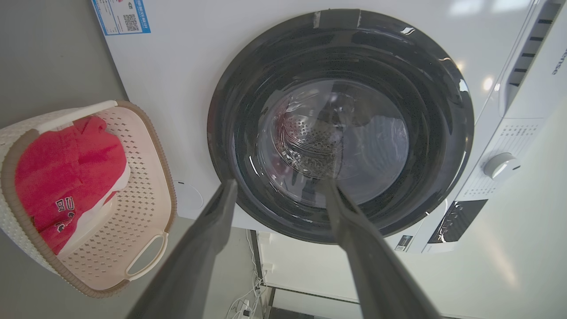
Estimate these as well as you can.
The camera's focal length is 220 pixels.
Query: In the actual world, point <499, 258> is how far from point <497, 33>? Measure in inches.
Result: 28.7 inches
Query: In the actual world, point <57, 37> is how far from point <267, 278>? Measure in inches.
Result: 61.4 inches
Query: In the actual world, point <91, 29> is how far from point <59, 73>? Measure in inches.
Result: 4.3 inches
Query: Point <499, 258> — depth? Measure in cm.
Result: 63.8 centimeters
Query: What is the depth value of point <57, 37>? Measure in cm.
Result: 34.4 centimeters
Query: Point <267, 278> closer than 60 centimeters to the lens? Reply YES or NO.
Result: NO
